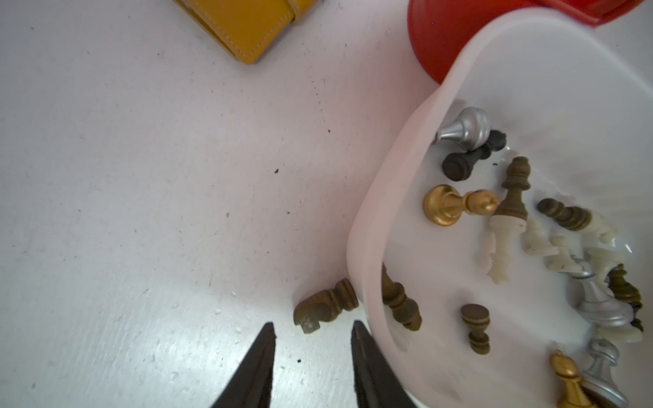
Say the depth of pixel (111, 301).
A: 12.2 in
B: 7.8 in
C: 4.9 in
D: 3.2 in
Answer: C
Taking depth into account, what's the distance between pixel (161, 121) and pixel (469, 122)?
A: 15.3 in
B: 10.5 in
C: 7.2 in
D: 22.2 in
Answer: C
Depth estimate for pixel (469, 122), please.
A: 5.4 in
B: 3.0 in
Answer: A
Depth of pixel (393, 326) from the viewer?
A: 5.5 in
B: 18.6 in
C: 8.3 in
D: 12.4 in
Answer: A
What's the distance between pixel (341, 292) and pixel (163, 287)?
A: 0.4 in
B: 4.0 in
C: 1.9 in
D: 0.9 in
Answer: B
Pixel (163, 287) is how far from the camera?
A: 3.3 in
B: 7.8 in
C: 5.1 in
Answer: C
Where along the depth axis is pixel (161, 121), counting from the camera?
A: 5.2 in
B: 3.0 in
C: 1.0 in
D: 1.7 in
Answer: A
